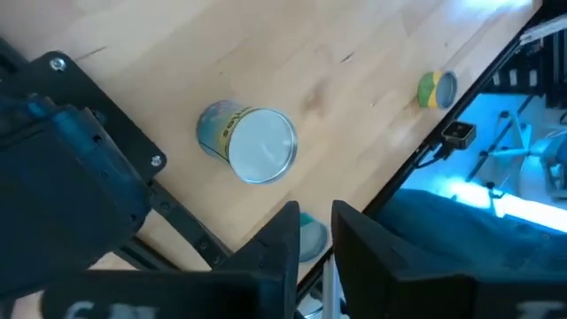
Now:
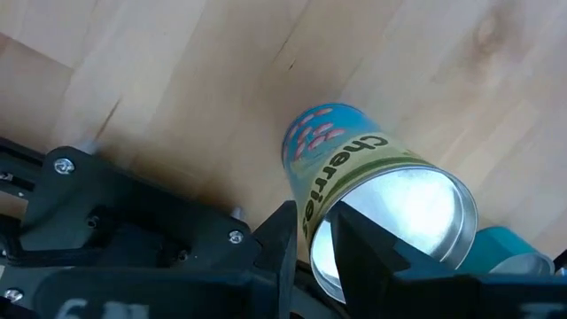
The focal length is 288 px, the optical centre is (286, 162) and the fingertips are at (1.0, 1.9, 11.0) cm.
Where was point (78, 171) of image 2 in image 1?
[65, 74]
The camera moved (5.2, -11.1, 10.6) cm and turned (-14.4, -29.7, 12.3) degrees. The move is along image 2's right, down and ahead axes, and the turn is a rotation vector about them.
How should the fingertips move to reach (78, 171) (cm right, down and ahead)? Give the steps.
In image 1: (65, 74)
Lens distortion: small
With the camera's turn undone = (65, 74) rotated by (14.4, 29.7, -12.3) degrees = (220, 46)
Shift in x = 220 - 78 = 142 px
Pixels from centre = 220 - 286 = -66 px
Depth = (focal length * move right - pixels from centre * move ahead) / shift = (288 * 5.2 - (-66) * 10.6) / 142 = (1497.6 - (-699.6)) / 142 = 2197.2 / 142 = 15.5 cm
Right of the camera = (x - centre x) * depth / focal length = (78 - 286) * 15.5 / 288 = -11.2 cm
Down from the camera = (y - centre y) * depth / focal length = (171 - 162) * 15.5 / 288 = 0.5 cm
Offset = (right, down, depth) - fingertips = (-11.2, 0.5, 15.5) - (1.0, 1.9, 11.0) = (-12.2, -1.4, 4.5) cm
If I closed now, would that point be between the fingertips? no
